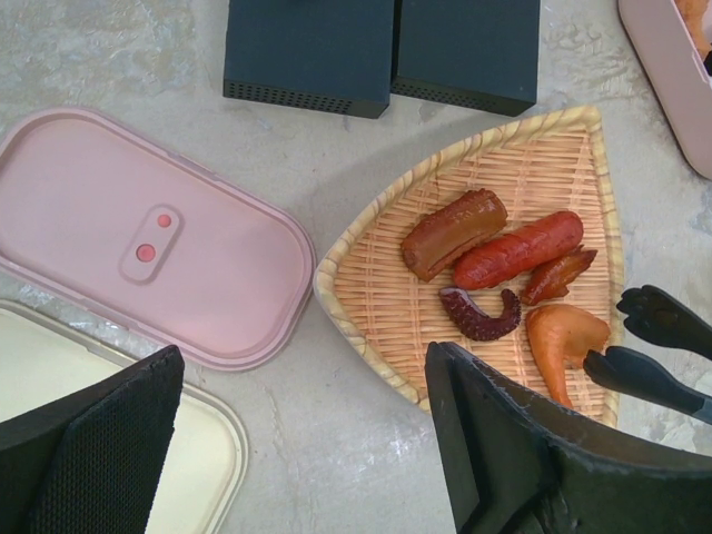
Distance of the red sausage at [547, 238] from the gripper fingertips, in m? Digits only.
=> 0.21
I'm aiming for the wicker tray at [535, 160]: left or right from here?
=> right
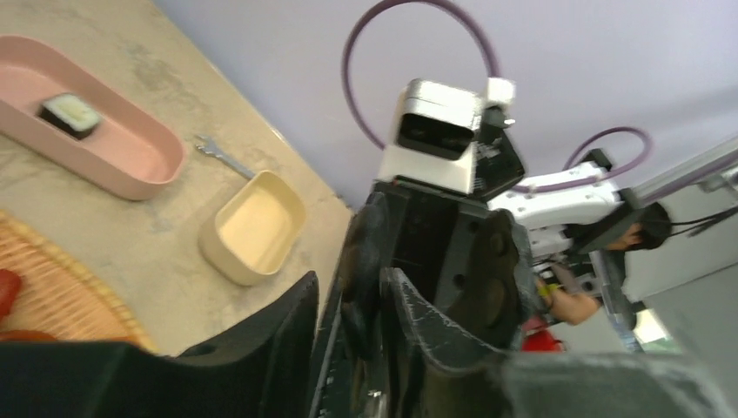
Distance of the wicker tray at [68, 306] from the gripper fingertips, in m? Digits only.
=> 0.29
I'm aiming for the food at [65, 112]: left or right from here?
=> left
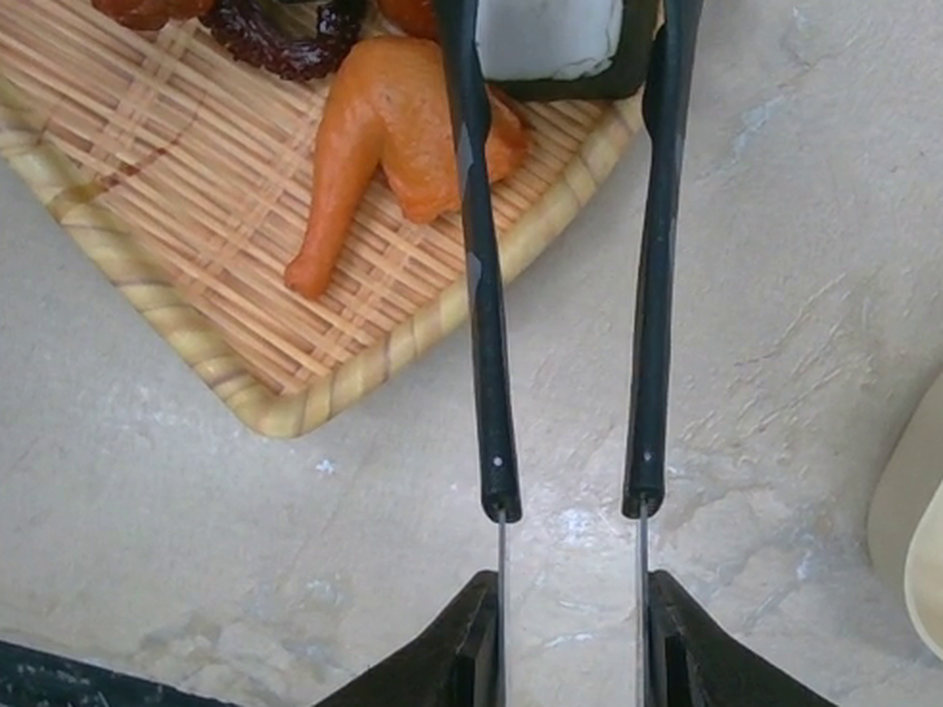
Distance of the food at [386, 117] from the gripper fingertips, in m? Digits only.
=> 0.13
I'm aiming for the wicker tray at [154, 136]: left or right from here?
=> left
